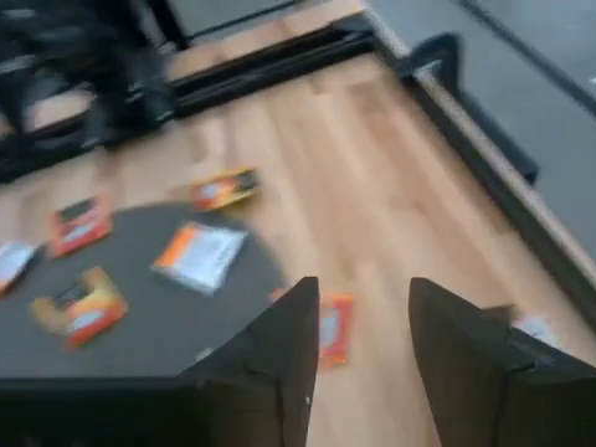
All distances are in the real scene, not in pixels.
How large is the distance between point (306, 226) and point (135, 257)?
190 millimetres

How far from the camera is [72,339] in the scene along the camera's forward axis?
0.401m

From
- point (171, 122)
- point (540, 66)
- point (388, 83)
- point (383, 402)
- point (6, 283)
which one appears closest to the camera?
point (383, 402)

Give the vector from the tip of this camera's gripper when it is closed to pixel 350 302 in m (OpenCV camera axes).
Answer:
(0.030, 0.053, 0.258)

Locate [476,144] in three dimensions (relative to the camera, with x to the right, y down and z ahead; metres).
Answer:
(0.193, -0.085, 0.420)

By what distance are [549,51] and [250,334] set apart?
213.4cm

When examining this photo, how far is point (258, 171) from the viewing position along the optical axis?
19.41 inches

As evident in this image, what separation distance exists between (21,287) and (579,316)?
558mm

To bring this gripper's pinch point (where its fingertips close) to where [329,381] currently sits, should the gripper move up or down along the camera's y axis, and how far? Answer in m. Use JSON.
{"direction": "down", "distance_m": 0.112}

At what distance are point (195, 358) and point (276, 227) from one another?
0.498 ft

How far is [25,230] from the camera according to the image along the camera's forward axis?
52.4 centimetres

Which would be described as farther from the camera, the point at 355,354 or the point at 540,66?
the point at 540,66

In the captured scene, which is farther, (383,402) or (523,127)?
(523,127)

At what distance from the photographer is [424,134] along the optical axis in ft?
1.533

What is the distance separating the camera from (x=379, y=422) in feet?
0.995

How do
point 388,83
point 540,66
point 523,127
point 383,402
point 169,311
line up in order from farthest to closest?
point 540,66, point 523,127, point 388,83, point 169,311, point 383,402

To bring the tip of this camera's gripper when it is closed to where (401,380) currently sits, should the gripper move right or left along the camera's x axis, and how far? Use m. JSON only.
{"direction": "right", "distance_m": 0.065}

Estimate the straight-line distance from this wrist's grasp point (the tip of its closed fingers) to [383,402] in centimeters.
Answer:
24.1

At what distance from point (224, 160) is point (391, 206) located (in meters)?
0.225

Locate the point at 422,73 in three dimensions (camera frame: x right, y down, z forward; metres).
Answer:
(0.161, -0.193, 0.507)

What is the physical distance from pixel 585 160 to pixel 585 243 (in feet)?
1.169

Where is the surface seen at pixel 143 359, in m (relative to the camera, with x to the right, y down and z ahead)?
(-0.141, 0.125, 0.380)

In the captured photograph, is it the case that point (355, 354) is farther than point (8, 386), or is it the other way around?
point (355, 354)

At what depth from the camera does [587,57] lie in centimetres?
162.6

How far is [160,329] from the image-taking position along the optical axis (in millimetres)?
394

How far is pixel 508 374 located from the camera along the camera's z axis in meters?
0.058

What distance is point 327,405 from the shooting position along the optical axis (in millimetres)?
320
